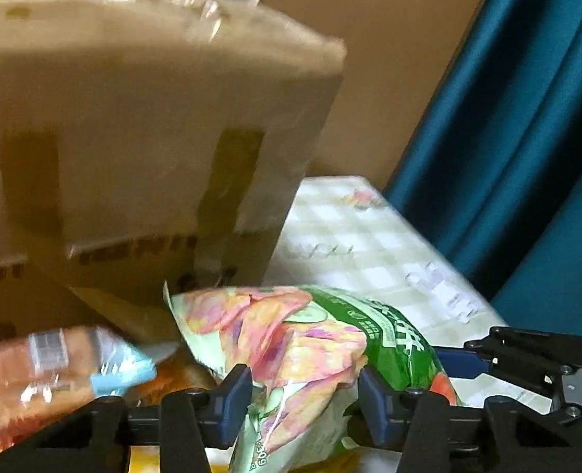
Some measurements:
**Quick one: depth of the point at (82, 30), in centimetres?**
18.0 centimetres

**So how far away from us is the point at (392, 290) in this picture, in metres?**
0.447 metres

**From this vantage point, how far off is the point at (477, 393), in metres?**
0.347 metres

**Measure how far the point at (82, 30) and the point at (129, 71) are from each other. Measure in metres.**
0.040 metres

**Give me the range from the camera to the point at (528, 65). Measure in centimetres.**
60.6 centimetres

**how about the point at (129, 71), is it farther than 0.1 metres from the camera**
yes

